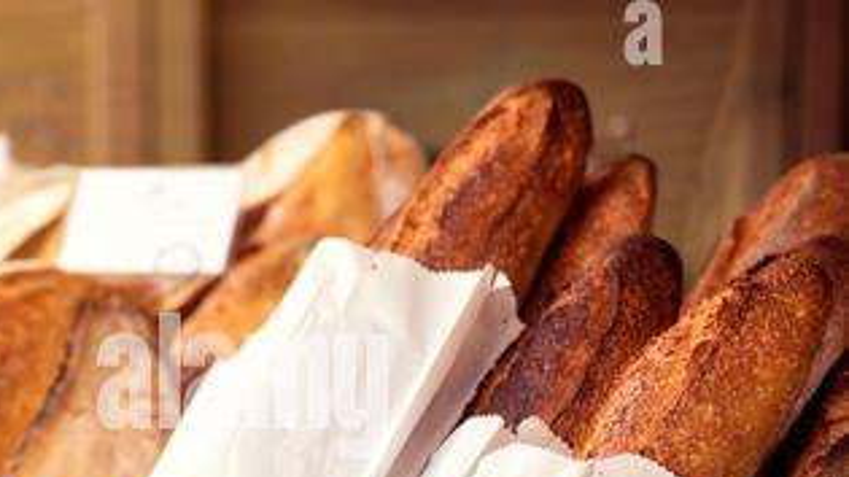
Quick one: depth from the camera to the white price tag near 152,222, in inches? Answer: 69.3in
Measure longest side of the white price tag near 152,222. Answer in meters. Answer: 0.103m
